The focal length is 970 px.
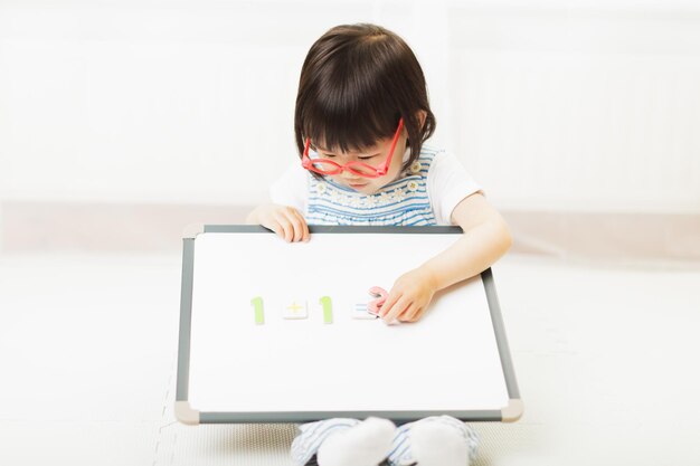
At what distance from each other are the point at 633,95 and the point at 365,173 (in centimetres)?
93

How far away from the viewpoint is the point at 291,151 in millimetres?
1983

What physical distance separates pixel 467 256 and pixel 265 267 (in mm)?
277

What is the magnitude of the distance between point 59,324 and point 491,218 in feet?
2.36

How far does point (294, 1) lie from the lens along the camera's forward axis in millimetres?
1998

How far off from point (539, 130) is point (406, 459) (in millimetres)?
1057

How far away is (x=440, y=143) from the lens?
6.37ft

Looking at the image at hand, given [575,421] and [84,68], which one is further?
[84,68]

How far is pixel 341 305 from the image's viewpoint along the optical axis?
1.29 m

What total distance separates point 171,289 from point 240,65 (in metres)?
0.52

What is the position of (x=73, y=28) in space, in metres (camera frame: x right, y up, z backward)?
(-0.56, 0.42, -1.98)

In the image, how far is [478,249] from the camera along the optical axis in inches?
51.4

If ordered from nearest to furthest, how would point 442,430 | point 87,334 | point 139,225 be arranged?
point 442,430 < point 87,334 < point 139,225

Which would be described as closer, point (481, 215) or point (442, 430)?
point (442, 430)

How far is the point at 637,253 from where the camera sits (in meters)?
1.87

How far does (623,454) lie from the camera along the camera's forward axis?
1.29 meters

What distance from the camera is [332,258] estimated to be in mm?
1351

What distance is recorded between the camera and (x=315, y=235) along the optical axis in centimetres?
138

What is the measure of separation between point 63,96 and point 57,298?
53cm

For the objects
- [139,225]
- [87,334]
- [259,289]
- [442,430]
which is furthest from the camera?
[139,225]

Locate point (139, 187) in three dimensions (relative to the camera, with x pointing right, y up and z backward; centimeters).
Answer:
(-42, 9, -196)

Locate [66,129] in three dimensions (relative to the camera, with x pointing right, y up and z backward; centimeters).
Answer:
(-58, 21, -198)

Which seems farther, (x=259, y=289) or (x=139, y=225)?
(x=139, y=225)
